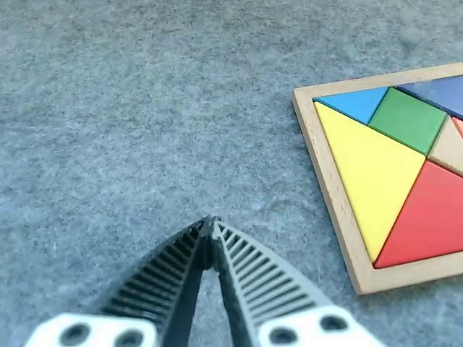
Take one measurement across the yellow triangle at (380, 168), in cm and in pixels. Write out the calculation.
Real span ≈ 4.7 cm
Endpoints: (343, 182), (421, 154)
Span in the image = sqrt((421 - 343)^2 + (182 - 154)^2) = 83 px
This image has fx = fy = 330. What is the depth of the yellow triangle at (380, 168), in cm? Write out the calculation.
Distance from the camera = focal length * real span / span in the image = 330 * 4.7 / 83 = 18.7 cm
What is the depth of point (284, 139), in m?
0.19
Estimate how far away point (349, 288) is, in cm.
15.8
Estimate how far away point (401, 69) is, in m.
0.22
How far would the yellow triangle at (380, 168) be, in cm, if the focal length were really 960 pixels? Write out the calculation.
Distance from the camera = focal length * real span / span in the image = 960 * 4.7 / 83 = 54.4 cm
